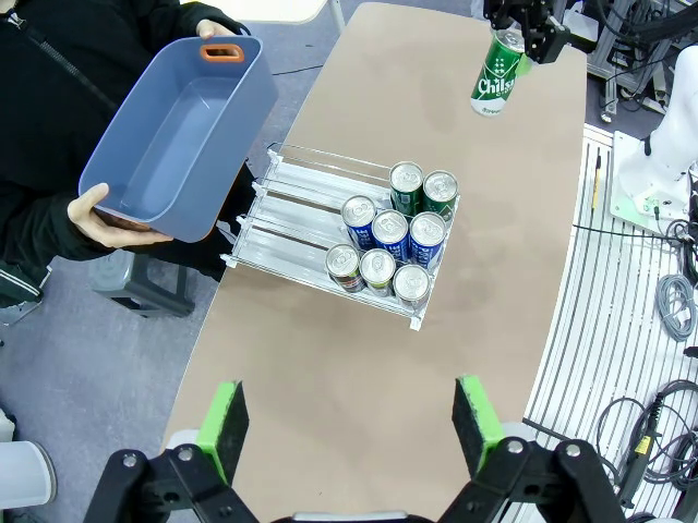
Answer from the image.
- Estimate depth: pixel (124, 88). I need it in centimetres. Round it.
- 52 cm.
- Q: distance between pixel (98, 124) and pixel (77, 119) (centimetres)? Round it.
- 4 cm.
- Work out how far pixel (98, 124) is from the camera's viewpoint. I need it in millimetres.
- 503 mm.
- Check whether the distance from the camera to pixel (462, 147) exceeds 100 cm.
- No.
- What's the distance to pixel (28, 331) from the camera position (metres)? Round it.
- 1.81 m.
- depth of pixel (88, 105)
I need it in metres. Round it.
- 0.47 m.
